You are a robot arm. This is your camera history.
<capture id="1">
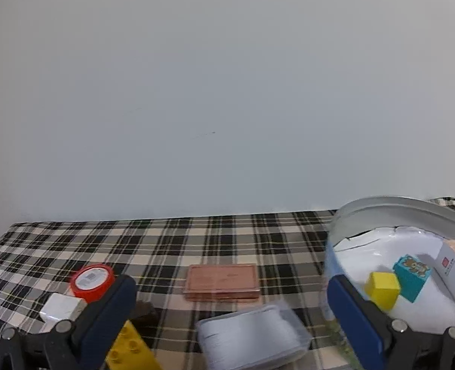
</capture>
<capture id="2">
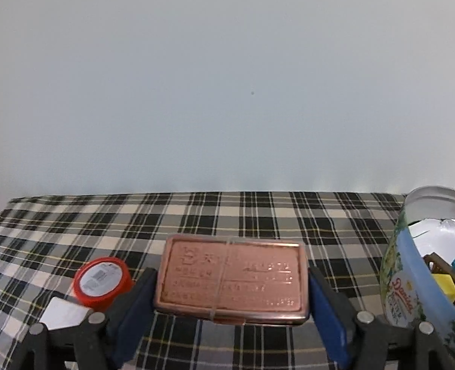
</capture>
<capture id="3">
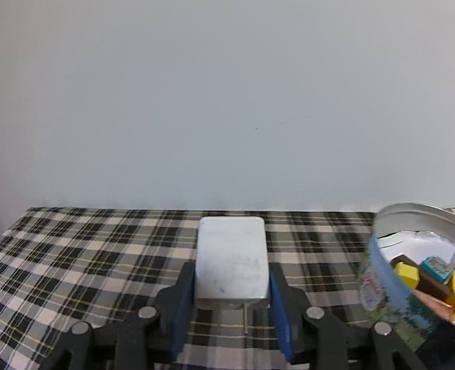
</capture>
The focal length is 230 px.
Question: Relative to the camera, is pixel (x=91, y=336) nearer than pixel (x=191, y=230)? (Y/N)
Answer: Y

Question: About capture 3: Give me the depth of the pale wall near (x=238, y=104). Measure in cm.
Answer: 33.5 cm

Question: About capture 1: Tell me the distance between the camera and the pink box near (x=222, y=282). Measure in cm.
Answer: 21.1 cm

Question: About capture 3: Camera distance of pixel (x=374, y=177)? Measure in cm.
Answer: 36.5 cm

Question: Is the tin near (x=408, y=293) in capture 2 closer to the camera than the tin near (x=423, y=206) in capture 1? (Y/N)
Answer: Y

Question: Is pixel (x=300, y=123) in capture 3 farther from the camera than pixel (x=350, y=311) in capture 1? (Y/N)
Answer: Y

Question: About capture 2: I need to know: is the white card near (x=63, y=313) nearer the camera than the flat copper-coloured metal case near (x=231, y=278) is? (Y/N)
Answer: N

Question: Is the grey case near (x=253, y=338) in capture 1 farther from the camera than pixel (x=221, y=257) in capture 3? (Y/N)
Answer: Y

